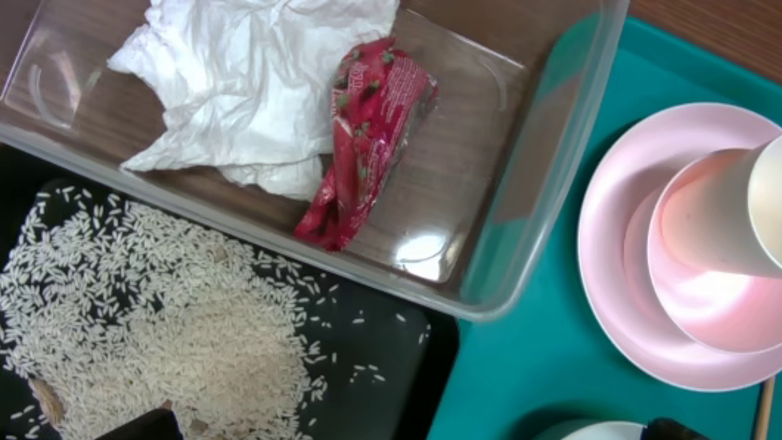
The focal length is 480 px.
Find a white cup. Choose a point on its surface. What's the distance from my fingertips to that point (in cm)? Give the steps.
Where the fingertips would meet: pixel (408, 436), depth ≈ 9.5 cm
White cup: pixel (776, 216), depth ≈ 26.3 cm
Ahead = object depth - fingertip depth = 26.3 - 9.5 = 16.8 cm
Right of the fingertips ≈ 20.3 cm
Down from the fingertips ≈ -6.2 cm
Total distance = sqrt(ahead^2 + right^2 + down^2) = sqrt(16.8^2 + 20.3^2 + (-6.2)^2) = 27.1 cm
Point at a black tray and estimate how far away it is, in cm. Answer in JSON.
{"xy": [374, 418], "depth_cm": 30.0}
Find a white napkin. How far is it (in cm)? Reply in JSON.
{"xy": [236, 58], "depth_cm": 26.0}
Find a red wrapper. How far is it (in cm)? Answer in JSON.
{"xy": [384, 87], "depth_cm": 26.1}
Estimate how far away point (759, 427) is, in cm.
32.8
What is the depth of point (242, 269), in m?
0.29
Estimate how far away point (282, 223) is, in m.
0.29
